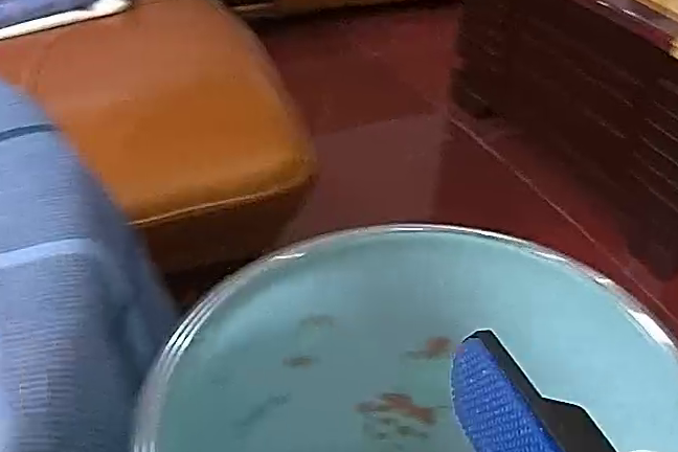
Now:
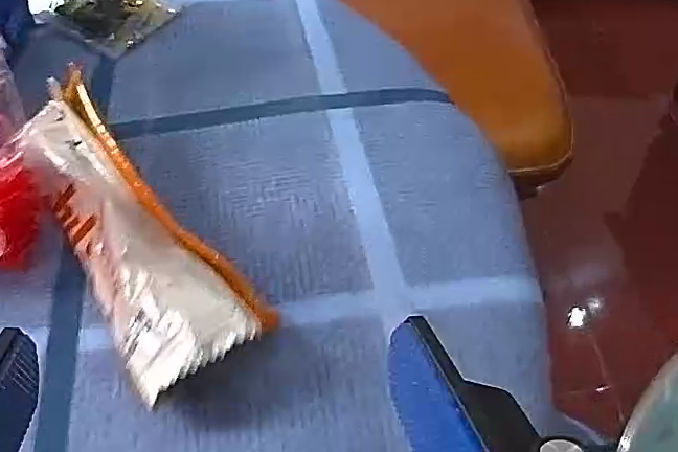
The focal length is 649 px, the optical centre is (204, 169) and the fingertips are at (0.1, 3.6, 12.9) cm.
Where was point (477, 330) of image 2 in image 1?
[24, 279]
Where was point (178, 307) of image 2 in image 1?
out of view
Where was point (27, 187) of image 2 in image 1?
out of view
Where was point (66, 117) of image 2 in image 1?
out of view
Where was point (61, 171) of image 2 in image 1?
out of view
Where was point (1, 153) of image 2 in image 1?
out of view
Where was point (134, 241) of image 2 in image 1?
out of view
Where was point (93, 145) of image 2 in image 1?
out of view
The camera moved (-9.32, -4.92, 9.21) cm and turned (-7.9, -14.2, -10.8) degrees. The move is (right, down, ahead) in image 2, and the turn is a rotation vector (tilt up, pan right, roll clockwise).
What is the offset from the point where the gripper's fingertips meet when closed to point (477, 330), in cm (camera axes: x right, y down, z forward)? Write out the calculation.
Match in image 1: (24, 279)
Lens distortion: too large to triangulate
Depth ~ 18.1 cm
Right of the camera ~ 8.3 cm
Down from the camera ~ 4.9 cm
Offset = (right, down, depth) - fingertips = (8.3, 4.9, 18.1) - (0.1, 3.6, 12.9) = (8.2, 1.3, 5.2) cm
Would the fingertips close on that exact spot? no
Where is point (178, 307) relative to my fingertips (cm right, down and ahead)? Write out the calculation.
Match in image 1: out of view, so can't triangulate
Depth ~ 18.2 cm
Right of the camera = (x - centre x) * depth / focal length = (178 - 204) * 18.2 / 649 = -0.7 cm
Down from the camera = (y - centre y) * depth / focal length = (307 - 169) * 18.2 / 649 = 3.9 cm
Offset = (right, down, depth) - fingertips = (-0.7, 3.9, 18.2) - (0.1, 3.6, 12.9) = (-0.8, 0.3, 5.3) cm
Would the fingertips close on that exact spot? no
